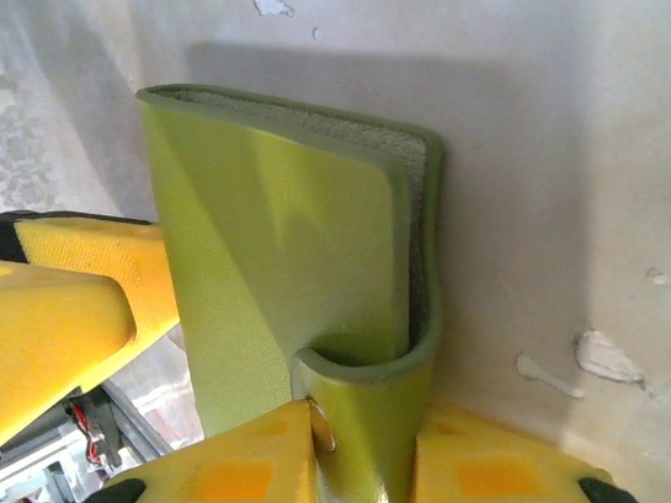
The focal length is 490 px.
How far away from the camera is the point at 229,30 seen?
3.97 inches

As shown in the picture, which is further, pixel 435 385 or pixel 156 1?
pixel 156 1

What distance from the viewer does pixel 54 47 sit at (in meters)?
0.188

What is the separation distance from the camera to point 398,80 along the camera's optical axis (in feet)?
0.240

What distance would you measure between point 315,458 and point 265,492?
0.018 metres

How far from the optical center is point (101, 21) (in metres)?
0.147

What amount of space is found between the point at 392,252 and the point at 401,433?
2.9 centimetres

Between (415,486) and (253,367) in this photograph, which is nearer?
(415,486)

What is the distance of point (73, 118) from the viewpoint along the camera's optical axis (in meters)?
0.199

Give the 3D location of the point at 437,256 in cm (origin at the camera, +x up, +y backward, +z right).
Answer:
(-0.1, -7.9, 1.7)

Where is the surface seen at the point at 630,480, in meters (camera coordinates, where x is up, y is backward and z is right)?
(-0.032, -0.066, 0.041)

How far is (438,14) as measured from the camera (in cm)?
6.5

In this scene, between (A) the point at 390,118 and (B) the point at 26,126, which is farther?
(B) the point at 26,126

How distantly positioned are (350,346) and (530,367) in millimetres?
29

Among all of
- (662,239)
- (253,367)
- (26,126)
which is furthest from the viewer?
(26,126)

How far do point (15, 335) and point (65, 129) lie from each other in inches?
5.76

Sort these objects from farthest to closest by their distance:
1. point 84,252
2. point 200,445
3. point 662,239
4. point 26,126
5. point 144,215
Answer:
point 26,126, point 144,215, point 84,252, point 200,445, point 662,239

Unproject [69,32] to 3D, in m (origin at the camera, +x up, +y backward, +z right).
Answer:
(0.076, -0.170, -0.092)

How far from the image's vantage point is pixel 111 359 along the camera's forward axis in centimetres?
11.7

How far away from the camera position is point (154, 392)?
0.248 meters

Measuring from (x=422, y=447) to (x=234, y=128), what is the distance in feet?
0.196

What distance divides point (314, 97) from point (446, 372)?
5.5 cm

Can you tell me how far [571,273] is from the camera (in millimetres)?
62
